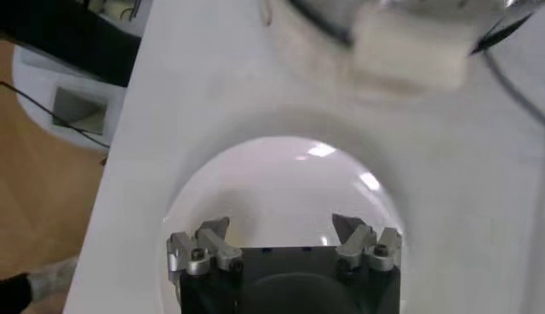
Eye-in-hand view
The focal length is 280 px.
more remote of the spot at pixel 379,258 and the spot at pixel 209,16	the spot at pixel 209,16
Euclidean the spot at pixel 379,258–the spot at pixel 209,16	388mm
distance from the spot at pixel 244,90 to the spot at pixel 107,287	319mm
camera depth of the spot at pixel 107,287	363mm
depth of the spot at pixel 244,90	391mm
sensor-to-spot at pixel 215,282 distance	141mm
the spot at pixel 171,148 distance from viewpoint	381mm
